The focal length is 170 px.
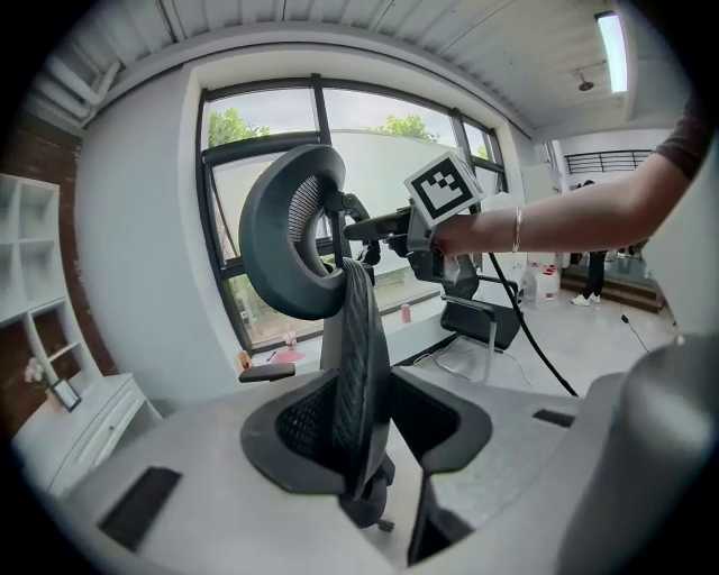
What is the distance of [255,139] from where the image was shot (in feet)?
2.849

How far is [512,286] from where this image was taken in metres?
1.044

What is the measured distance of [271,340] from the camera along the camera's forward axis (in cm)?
127.4

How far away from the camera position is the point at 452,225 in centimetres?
17.9

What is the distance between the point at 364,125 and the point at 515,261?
186.1cm

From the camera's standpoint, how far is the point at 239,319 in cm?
113.9

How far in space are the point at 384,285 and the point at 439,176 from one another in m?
1.419

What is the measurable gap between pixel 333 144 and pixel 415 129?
946 mm

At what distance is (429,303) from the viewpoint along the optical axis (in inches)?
62.62

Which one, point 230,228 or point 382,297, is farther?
point 382,297

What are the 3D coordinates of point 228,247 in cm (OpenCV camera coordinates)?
(-97.1, -26.8, 105.9)

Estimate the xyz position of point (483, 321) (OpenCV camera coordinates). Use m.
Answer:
(0.799, 0.247, 0.953)

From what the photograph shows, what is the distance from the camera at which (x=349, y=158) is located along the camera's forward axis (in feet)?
3.950

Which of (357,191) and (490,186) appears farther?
(490,186)

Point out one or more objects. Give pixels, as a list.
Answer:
- headrest [293,229]
- backrest [363,371]

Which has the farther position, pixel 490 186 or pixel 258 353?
pixel 490 186

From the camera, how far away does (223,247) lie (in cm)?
101.5

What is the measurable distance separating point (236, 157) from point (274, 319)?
127.7cm
